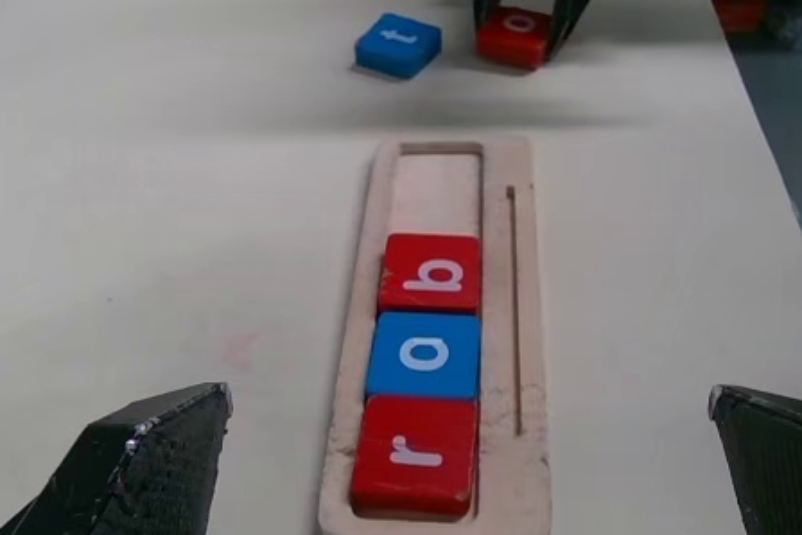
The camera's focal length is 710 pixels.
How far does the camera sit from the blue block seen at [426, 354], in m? about 0.203 m
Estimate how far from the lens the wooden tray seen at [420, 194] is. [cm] about 25.8 cm
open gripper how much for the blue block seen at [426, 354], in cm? about 3.0 cm
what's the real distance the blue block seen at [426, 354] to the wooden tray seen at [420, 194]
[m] about 0.081 m
